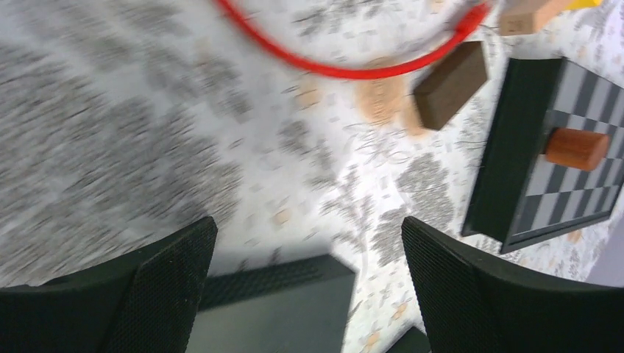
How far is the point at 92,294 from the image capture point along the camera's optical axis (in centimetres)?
6.6

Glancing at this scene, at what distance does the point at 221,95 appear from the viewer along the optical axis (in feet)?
0.45

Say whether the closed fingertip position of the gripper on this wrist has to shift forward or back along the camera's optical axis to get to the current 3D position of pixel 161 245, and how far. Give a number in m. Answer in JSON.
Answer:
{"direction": "back", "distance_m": 0.045}

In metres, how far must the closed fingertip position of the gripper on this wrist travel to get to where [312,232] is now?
0.04

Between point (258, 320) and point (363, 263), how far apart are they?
96 mm

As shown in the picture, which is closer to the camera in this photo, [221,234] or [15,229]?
[15,229]

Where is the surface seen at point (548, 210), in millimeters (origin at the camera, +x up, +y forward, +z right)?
(-29, 297, 223)

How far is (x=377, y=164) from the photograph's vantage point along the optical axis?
0.667ft

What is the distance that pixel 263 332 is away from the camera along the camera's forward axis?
15.6 centimetres

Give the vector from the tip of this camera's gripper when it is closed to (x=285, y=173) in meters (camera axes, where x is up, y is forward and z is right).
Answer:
(0.022, 0.018, -0.012)

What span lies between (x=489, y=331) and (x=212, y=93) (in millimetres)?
128

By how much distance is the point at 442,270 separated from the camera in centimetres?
10.3

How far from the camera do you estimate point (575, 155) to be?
9.43 inches

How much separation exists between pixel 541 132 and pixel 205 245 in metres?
0.25

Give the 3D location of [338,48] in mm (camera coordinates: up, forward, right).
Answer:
(68, 163, 13)

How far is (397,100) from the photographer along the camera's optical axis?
0.20 meters

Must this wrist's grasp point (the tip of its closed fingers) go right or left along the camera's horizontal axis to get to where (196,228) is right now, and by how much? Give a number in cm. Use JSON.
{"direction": "left", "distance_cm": 4.5}

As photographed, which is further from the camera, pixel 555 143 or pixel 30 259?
pixel 555 143

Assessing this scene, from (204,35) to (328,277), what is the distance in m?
0.13

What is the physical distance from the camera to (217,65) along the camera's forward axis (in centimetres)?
13.3

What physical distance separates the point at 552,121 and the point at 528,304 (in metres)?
0.24

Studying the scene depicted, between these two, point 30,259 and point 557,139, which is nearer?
point 30,259

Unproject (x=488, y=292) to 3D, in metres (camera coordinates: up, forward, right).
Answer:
(-0.027, 0.077, 0.043)

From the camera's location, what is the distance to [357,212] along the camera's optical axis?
205 mm

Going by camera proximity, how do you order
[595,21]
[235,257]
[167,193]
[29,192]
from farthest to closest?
[595,21] → [235,257] → [167,193] → [29,192]

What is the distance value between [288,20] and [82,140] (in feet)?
0.32

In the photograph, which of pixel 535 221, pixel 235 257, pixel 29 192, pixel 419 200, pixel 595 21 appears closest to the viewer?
pixel 29 192
